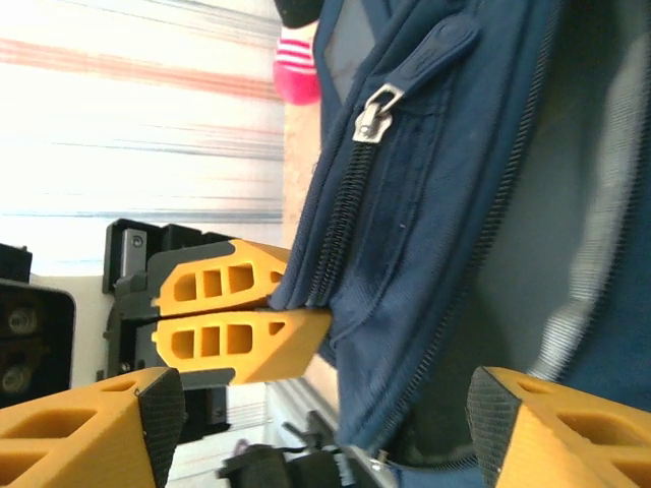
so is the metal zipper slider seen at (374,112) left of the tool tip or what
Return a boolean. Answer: False
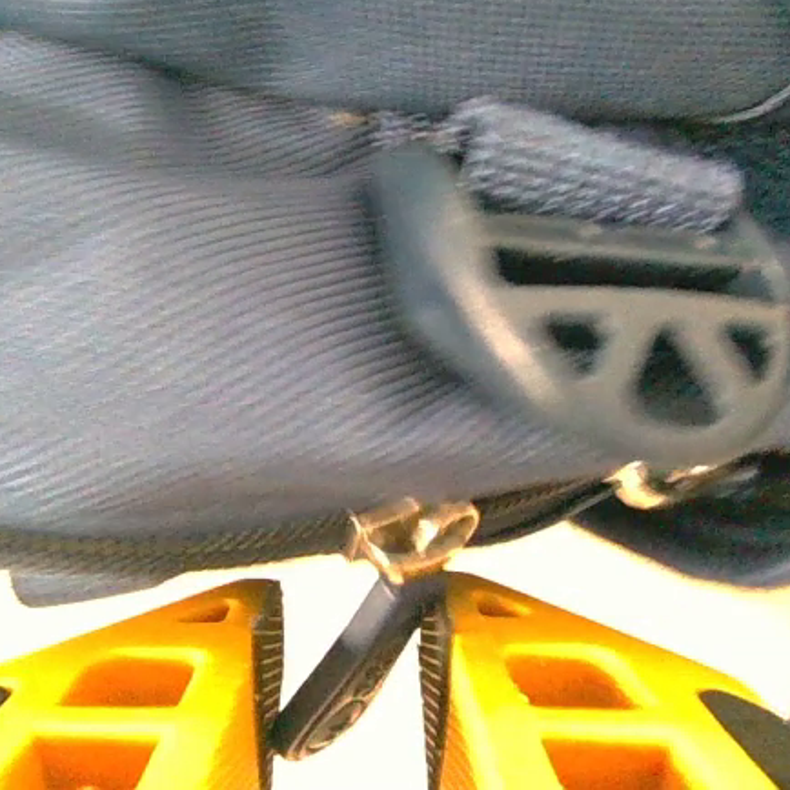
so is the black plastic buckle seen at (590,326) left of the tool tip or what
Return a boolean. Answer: False
